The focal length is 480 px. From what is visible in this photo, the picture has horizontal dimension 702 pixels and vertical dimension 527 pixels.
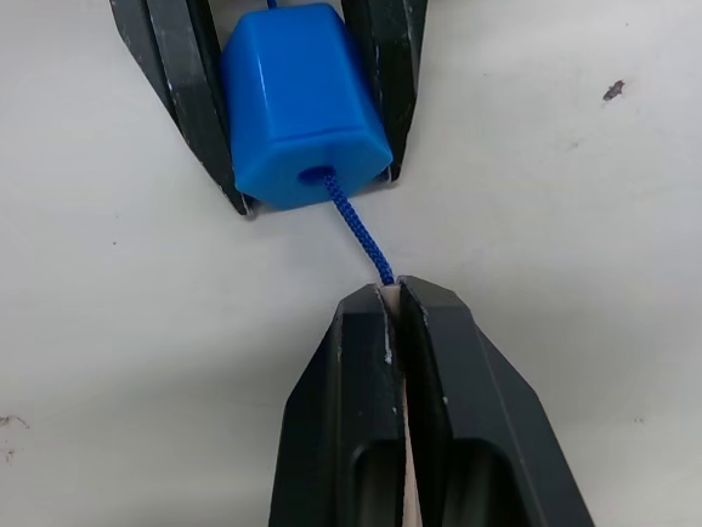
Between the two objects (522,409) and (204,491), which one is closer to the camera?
(522,409)

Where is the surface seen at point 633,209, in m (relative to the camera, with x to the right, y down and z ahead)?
(0.065, -0.013, 0.110)

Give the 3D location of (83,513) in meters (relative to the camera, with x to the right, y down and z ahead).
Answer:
(-0.053, 0.049, 0.093)

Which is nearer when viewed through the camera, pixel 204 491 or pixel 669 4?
pixel 204 491

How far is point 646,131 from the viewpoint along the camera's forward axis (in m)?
0.114

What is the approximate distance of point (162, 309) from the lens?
10.0cm

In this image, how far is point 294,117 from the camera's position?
0.084m

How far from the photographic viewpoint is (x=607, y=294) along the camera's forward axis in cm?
10.5

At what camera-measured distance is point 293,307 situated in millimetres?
101

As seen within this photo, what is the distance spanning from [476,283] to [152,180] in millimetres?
75

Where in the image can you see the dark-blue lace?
[357,222]

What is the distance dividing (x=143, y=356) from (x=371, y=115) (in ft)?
0.221

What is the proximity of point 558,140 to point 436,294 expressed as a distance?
53 millimetres

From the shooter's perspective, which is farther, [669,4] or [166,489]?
[669,4]

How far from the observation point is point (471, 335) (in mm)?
74

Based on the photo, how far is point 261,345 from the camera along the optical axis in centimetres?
9.9

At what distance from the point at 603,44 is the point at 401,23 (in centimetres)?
6.2

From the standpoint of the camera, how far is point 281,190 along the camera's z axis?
0.314 ft
